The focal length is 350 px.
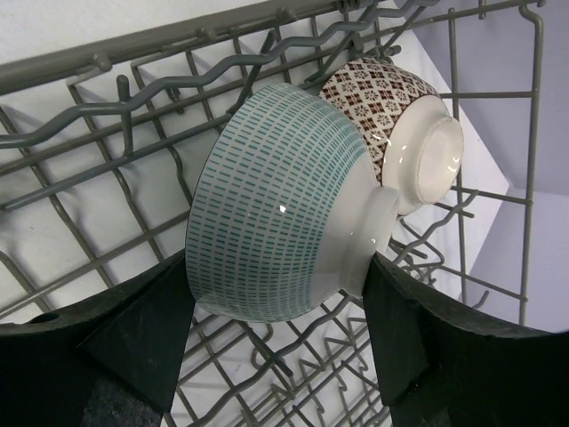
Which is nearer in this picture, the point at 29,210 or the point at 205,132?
the point at 29,210

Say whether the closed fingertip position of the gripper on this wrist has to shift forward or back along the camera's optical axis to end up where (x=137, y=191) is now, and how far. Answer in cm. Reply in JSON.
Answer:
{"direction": "forward", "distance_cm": 3.5}

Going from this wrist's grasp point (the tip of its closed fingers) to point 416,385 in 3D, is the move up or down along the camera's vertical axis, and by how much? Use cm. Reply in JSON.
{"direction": "down", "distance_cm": 2.3}

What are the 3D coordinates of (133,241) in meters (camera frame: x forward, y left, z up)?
(0.187, 0.085, -0.016)

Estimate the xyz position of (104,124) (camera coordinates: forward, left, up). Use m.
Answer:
(0.167, 0.090, 0.042)

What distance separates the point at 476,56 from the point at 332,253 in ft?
0.84

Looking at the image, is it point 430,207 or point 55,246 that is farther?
point 430,207

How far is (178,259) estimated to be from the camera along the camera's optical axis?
127 mm

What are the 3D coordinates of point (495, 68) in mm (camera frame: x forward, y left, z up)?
(291, -172, 120)

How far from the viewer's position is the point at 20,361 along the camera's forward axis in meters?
0.05

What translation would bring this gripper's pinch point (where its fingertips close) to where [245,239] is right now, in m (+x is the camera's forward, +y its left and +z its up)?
(-0.034, 0.010, 0.009)

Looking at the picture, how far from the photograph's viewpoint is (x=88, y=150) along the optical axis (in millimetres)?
166

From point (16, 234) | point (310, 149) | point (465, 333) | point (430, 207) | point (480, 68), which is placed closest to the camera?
point (465, 333)

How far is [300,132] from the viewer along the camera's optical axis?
123mm

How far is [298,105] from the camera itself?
0.13 metres

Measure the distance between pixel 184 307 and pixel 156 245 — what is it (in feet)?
0.26

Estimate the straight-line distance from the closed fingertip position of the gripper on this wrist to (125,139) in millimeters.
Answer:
93

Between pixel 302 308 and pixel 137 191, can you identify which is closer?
pixel 302 308

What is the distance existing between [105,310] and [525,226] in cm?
30.6

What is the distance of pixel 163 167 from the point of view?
18.9cm

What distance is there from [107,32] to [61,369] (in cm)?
15.5

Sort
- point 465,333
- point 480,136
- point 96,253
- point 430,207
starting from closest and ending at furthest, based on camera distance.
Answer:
point 465,333
point 96,253
point 430,207
point 480,136

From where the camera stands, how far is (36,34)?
146mm

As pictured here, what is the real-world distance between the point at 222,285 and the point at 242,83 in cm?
12.8

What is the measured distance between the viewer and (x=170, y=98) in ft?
0.60

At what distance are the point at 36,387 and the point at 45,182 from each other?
12.9 centimetres

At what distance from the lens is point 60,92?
15.4 cm
